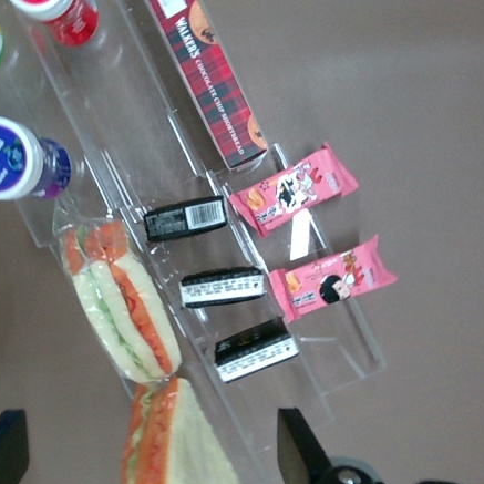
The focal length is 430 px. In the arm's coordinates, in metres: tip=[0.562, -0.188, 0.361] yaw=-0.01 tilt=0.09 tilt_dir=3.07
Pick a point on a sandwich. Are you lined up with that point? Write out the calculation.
Sandwich: pixel (123, 305)
Spot straight below the gripper: (195, 294)
Error right in the picture ≈ -0.044 m
Error up in the picture ≈ 0.010 m (measured parallel to the ground, though from here the point appears below the landing spot)
Picture right, in the arm's axes = (cos(yaw), sin(yaw)) = (cos(-0.01), sin(-0.01)) = (1.000, -0.010)
Picture up, in the arm's axes = (-sin(yaw), cos(yaw)) = (0.010, 1.000)
Move = error right × picture right + error up × picture up = -0.044 × (1.000, -0.010) + 0.010 × (0.010, 1.000) = (-0.044, 0.010) m
New position = tip + move = (0.562, -0.188) + (-0.044, 0.010) = (0.518, -0.178) m
Distance to move = √((-0.044)² + 0.010²) = 0.045 m
Lined up (within 0.02 m)? 0.045 ≥ 0.02, so no
